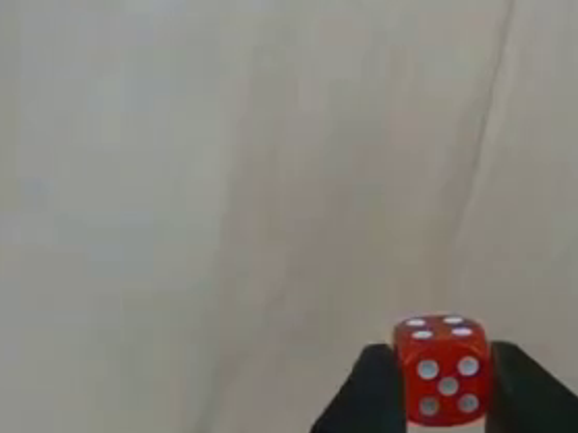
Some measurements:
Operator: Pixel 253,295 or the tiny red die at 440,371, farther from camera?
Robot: pixel 253,295
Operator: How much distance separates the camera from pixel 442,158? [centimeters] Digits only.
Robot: 14.1
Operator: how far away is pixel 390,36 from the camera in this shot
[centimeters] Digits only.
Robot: 14.1
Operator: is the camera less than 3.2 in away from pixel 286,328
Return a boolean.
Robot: False
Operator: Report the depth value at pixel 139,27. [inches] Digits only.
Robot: 5.7
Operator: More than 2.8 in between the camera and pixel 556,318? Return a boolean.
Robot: True
